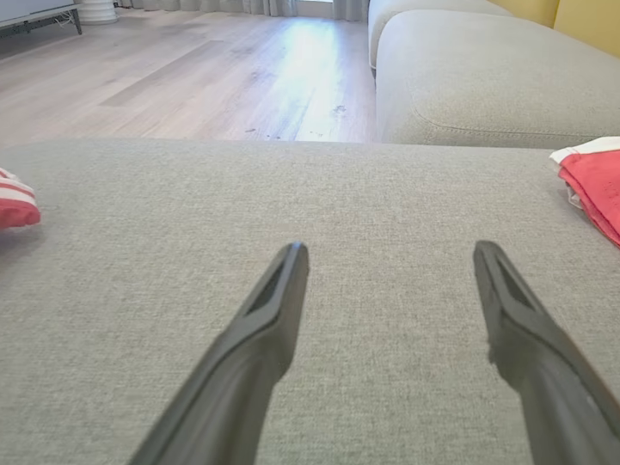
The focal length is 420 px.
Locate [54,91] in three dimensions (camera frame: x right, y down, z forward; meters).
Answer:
(-0.953, -0.535, 1.742)

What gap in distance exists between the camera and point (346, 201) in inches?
11.22

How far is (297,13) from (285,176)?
3.537 metres

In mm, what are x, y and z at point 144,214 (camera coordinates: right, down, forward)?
(-101, -12, 285)

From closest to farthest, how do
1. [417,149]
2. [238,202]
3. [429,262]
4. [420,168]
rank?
[429,262] < [238,202] < [420,168] < [417,149]

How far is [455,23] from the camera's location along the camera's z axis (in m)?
1.072

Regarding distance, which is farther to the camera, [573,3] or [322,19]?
[322,19]

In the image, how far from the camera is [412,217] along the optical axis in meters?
0.261

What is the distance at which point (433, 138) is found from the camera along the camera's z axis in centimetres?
55.5

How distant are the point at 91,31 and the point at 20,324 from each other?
305.8 centimetres

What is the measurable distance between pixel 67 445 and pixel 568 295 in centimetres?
22.3

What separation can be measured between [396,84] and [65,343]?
0.702m

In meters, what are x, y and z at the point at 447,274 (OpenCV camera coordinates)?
(0.073, 0.023, 0.216)

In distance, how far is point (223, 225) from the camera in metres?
0.268

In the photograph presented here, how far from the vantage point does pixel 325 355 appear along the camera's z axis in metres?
0.184

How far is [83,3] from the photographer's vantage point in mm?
2622

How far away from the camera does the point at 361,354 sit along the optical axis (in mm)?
182

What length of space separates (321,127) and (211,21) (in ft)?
6.916

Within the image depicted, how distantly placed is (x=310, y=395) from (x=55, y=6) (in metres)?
2.905

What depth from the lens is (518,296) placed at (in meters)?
0.079

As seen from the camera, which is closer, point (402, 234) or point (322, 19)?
point (402, 234)

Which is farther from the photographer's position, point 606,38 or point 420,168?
point 606,38

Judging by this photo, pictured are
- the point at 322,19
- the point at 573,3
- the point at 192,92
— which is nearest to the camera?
the point at 573,3
